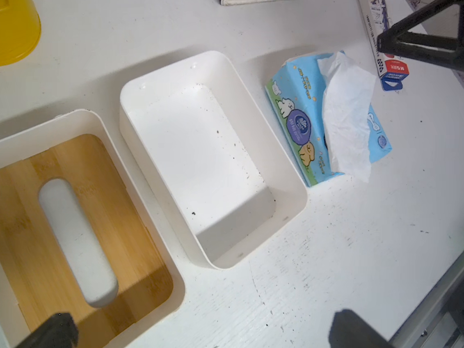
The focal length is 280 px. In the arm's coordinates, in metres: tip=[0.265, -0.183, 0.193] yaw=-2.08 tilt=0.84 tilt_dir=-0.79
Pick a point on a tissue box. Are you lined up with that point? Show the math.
Tissue box: at (208, 155)
Spot straight below the gripper: (147, 289)
Offset right in the picture: about 0.061 m
Offset up in the picture: about 0.131 m
Picture right, in the arm's axes = (cos(yaw), sin(yaw)) = (cos(-2.08), sin(-2.08)) = (-0.487, -0.873)
Picture up, in the arm's axes = (-sin(yaw), cos(yaw)) = (0.873, -0.487)
Move = offset right * picture right + offset up * picture up = 0.061 * (-0.487, -0.873) + 0.131 * (0.873, -0.487) = (0.085, -0.117) m
Target = tip + move = (0.265, -0.183) + (0.085, -0.117) = (0.350, -0.300) m
Distance to move = sqrt(0.085^2 + (-0.117)^2) = 0.145 m
Lined up (within 0.02 m)? 0.145 >= 0.02, so no
